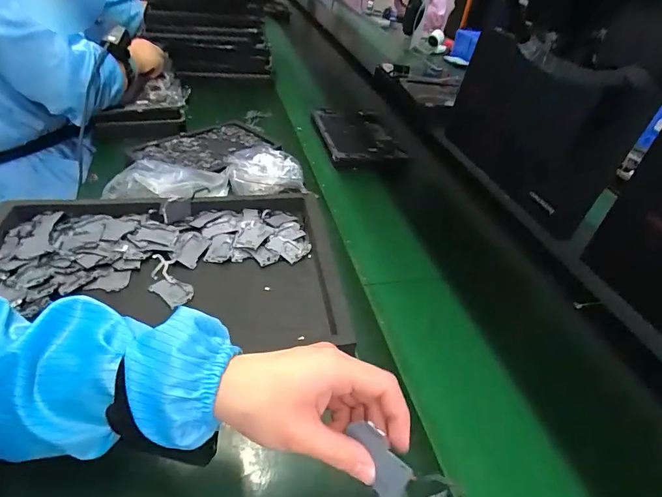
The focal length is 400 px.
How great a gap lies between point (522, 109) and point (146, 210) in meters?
0.668

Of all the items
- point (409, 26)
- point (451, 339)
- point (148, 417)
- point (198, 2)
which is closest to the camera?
point (148, 417)

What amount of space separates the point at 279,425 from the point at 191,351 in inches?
2.82

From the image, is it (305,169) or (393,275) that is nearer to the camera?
(393,275)

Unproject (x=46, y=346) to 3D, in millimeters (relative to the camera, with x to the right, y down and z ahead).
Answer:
(-196, 68, 279)

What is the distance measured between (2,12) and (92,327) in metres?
0.622

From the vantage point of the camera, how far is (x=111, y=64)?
70.7 cm

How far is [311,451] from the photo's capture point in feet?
0.832

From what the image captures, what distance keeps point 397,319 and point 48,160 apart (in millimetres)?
757

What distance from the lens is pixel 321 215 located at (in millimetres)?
641

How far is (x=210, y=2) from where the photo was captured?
0.918 meters

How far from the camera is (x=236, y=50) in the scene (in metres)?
1.005

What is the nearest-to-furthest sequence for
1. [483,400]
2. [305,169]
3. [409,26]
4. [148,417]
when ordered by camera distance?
[148,417] → [483,400] → [305,169] → [409,26]

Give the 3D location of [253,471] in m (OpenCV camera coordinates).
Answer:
(-0.069, 0.200, 0.364)

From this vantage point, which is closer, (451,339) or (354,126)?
(451,339)

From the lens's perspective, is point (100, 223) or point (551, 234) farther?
point (551, 234)

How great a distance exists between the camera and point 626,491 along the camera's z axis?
39.6cm

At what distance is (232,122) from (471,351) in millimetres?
645

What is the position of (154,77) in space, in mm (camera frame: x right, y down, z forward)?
(-392, -377, 896)

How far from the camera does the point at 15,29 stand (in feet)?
2.038

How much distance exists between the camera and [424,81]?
1.306 metres

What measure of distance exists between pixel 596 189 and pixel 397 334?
370mm

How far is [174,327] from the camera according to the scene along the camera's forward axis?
10.19 inches
